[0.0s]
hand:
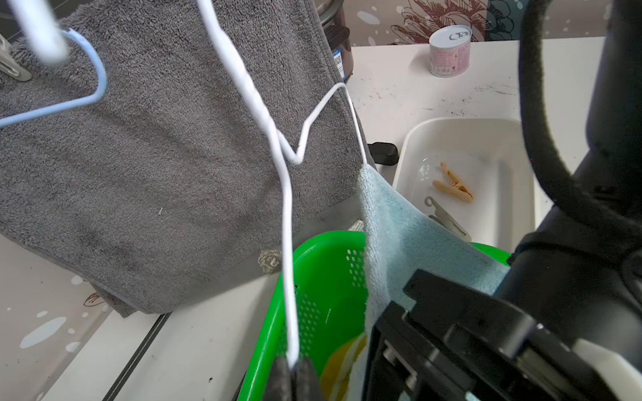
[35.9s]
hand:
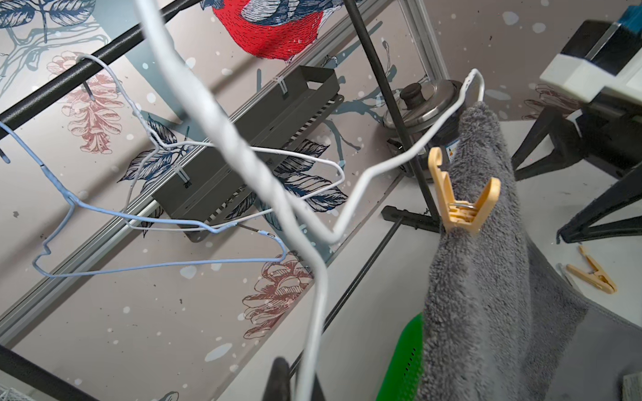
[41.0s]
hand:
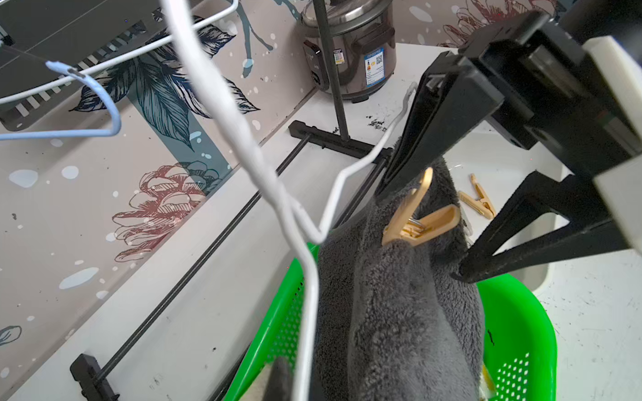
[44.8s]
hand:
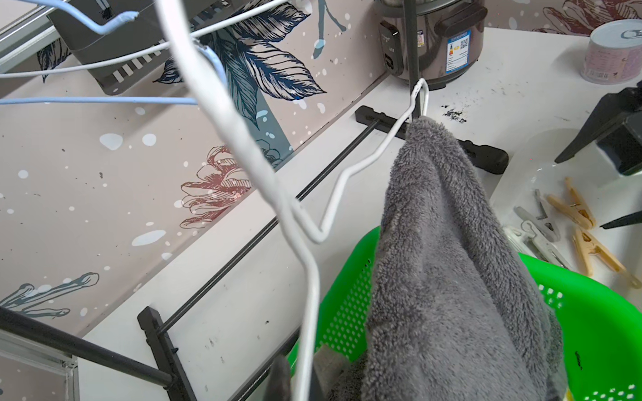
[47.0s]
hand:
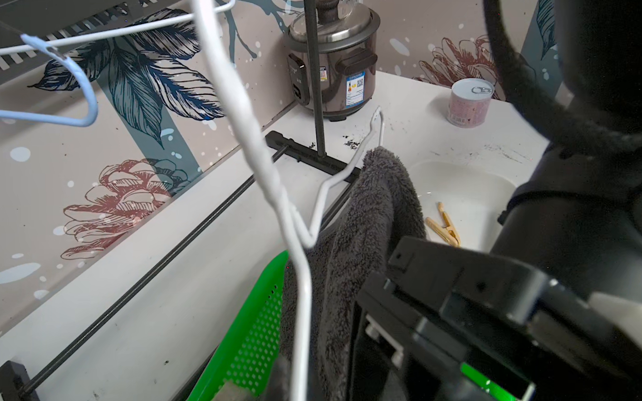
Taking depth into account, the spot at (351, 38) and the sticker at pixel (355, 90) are 9.7 cm apart.
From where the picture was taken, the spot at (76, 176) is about 49.8 cm away.
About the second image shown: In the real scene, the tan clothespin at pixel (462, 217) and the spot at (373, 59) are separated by 41.6 cm, point to point.
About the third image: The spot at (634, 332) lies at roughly 36.1 cm from the camera.
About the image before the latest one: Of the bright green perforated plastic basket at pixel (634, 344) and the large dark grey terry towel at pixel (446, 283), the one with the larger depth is the bright green perforated plastic basket.
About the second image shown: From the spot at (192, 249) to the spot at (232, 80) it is 35.7 cm.
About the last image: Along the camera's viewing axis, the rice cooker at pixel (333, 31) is 60.5 cm out.
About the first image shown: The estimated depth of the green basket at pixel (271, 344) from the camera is 32.4 cm.
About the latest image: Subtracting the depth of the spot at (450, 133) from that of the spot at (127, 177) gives -9.2 cm.
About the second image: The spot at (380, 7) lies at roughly 82.5 cm from the camera.
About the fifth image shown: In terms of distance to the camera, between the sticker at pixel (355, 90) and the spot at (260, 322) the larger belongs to the sticker at pixel (355, 90).
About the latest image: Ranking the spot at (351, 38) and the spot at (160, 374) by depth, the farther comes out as the spot at (351, 38).
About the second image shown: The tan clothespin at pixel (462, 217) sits 17.7 cm from the camera.
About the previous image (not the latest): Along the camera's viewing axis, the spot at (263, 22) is 58.2 cm out.
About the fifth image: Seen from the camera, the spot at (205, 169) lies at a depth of 70.2 cm.
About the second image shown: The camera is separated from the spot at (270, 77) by 70.0 cm.
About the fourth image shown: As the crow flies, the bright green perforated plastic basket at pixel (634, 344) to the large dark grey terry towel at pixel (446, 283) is 21.0 cm.
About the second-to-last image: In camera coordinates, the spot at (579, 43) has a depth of 64.3 cm.
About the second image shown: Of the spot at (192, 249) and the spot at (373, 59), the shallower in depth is the spot at (373, 59).
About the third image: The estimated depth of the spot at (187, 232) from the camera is 61.4 cm.
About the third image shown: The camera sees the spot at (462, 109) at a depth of 14.4 cm.
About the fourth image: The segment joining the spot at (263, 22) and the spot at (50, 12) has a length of 34.2 cm.
